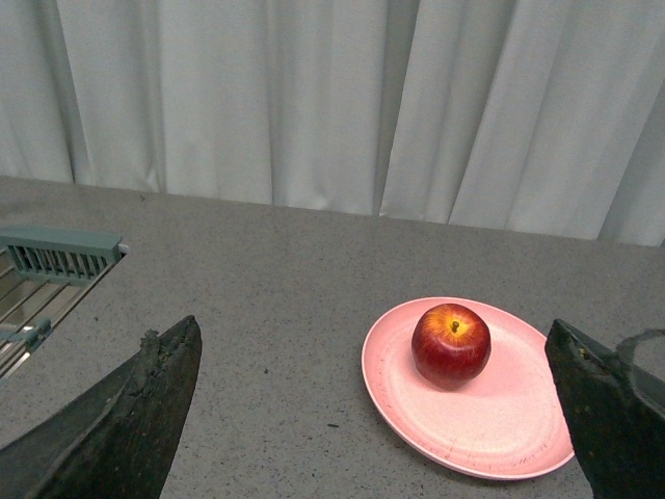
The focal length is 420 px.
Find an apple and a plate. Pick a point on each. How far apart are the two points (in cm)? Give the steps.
Apple: at (451, 345), depth ~ 40.1 cm
Plate: at (497, 428), depth ~ 39.8 cm
Offset in the image plane ~ 9.2 cm
Depth offset = 40.1 - 39.8 = 0.3 cm
Straight-line distance = sqrt(offset in the image plane**2 + depth offset**2) = sqrt(9.2**2 + 0.3**2) = 9.2 cm
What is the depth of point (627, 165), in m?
0.669
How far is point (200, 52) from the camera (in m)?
0.646
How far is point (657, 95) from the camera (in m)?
0.613
